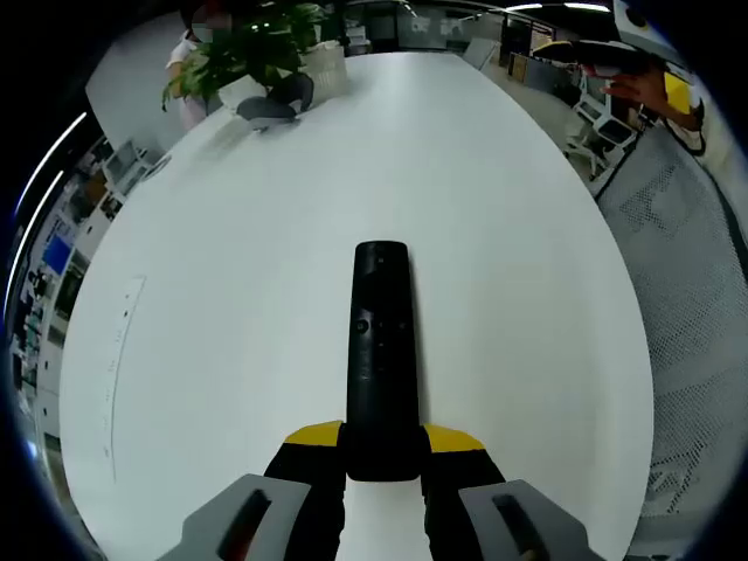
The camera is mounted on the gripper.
1. how wide would u say the long black remote control is
Around 3.6 cm.
2. Quick one: depth of the long black remote control?
Around 10.8 cm.
